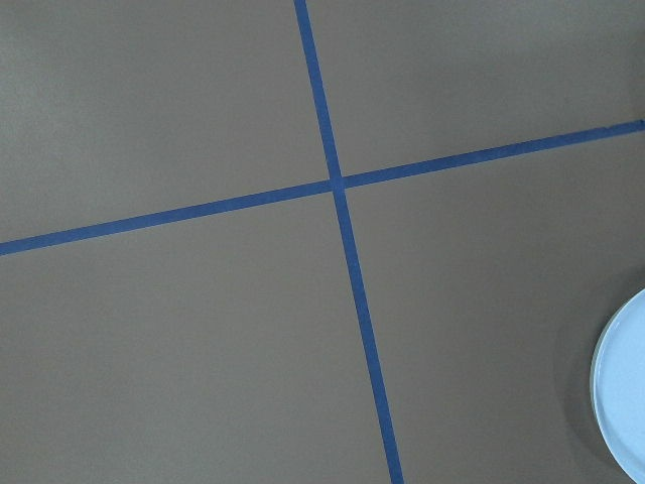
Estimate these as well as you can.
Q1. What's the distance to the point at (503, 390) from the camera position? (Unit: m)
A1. 0.382

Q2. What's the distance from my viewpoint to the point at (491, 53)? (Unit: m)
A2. 0.398

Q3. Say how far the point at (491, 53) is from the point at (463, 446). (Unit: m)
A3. 0.328

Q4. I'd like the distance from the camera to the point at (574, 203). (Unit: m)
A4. 0.392

